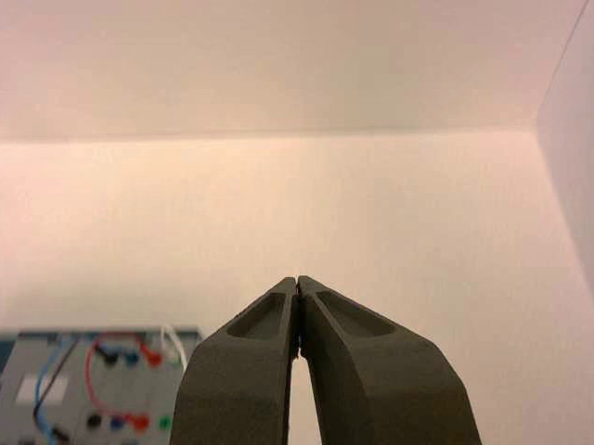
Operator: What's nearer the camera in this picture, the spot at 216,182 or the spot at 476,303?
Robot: The spot at 476,303 is in front.
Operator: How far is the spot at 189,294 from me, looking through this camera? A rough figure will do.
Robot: The camera is 474 mm from the spot at 189,294.
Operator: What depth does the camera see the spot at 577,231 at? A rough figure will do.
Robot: I'd estimate 493 mm.
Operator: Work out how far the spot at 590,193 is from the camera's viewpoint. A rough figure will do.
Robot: Roughly 473 mm from the viewpoint.
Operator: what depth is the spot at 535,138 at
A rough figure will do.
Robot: It's about 592 mm away.
